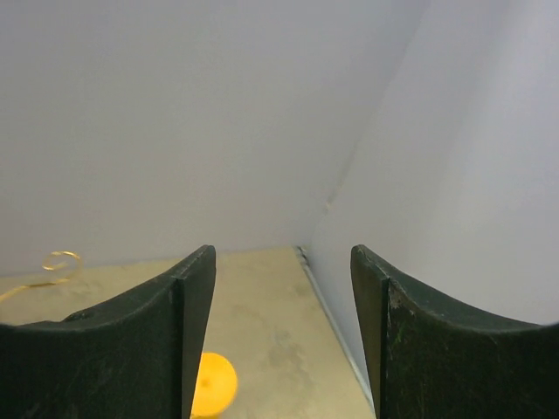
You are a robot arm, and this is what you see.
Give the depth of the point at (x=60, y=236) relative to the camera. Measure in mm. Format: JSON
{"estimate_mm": 685}
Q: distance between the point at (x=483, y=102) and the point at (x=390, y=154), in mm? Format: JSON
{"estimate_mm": 210}
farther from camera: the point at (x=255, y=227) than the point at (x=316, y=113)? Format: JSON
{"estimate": true}
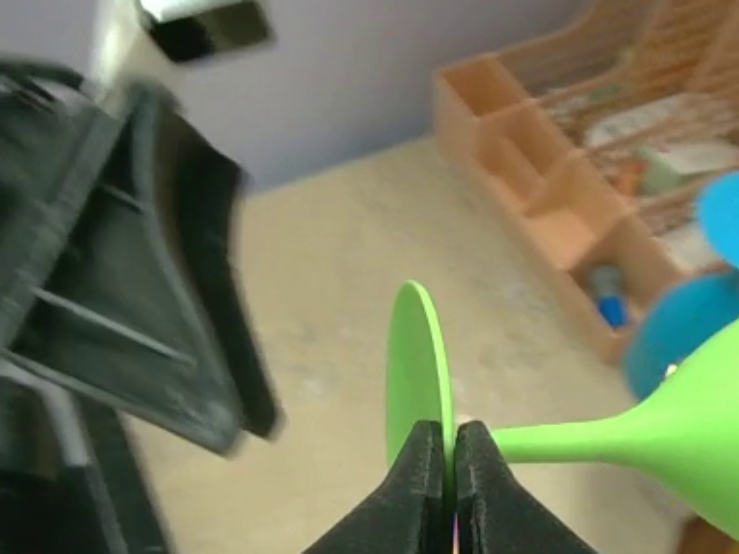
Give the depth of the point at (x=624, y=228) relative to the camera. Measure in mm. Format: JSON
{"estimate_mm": 643}
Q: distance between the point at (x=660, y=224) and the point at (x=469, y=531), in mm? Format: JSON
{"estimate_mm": 642}
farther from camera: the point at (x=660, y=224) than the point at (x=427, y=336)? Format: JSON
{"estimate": true}
